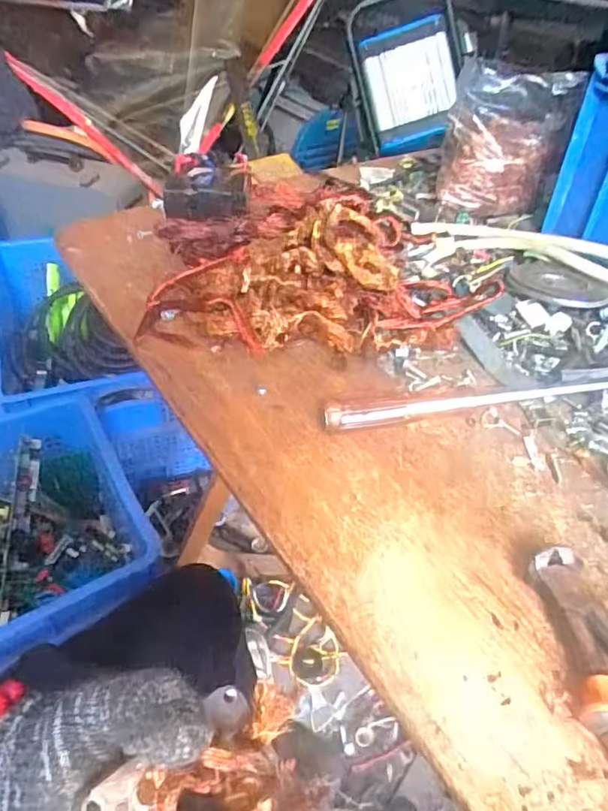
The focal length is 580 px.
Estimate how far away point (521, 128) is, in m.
0.618
